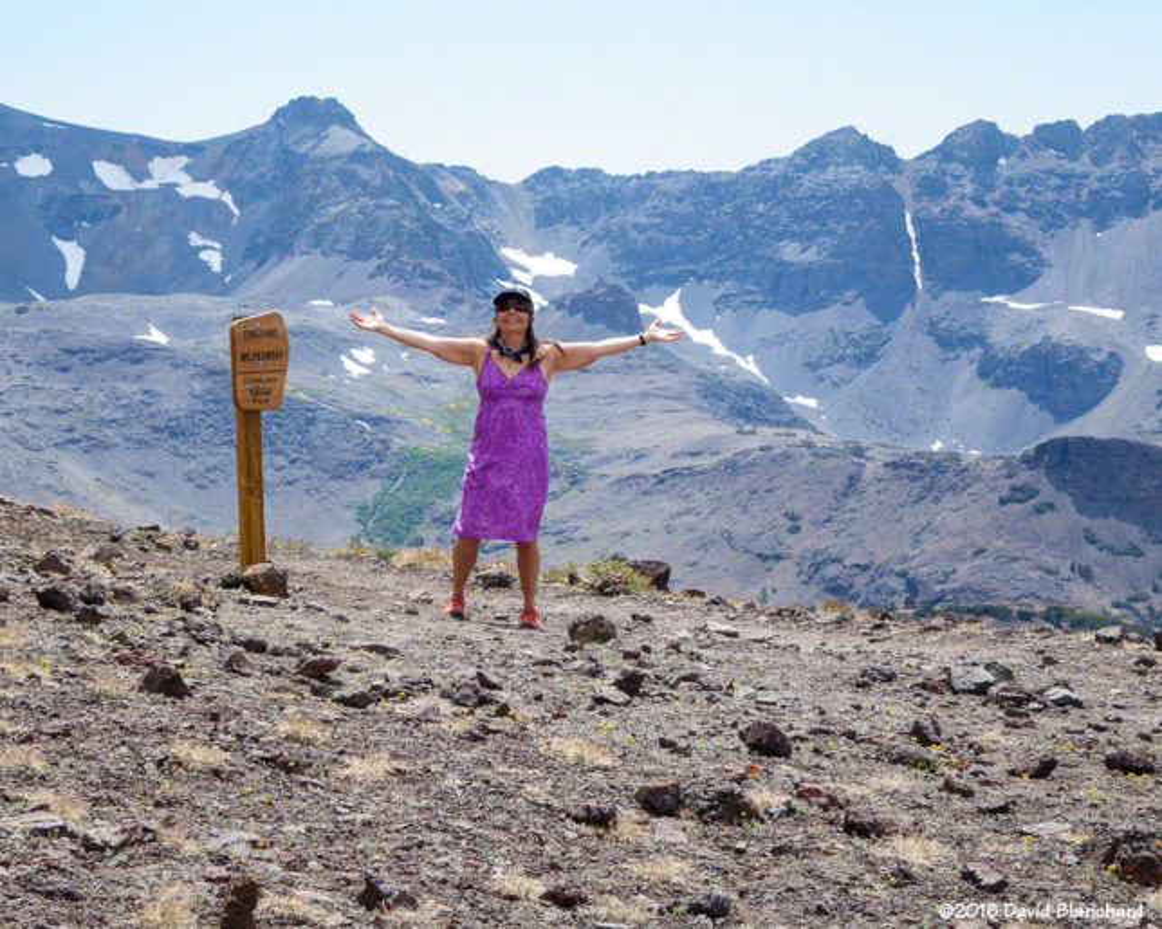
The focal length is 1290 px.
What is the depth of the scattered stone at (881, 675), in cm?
1106.2
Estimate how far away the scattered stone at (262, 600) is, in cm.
1177.7
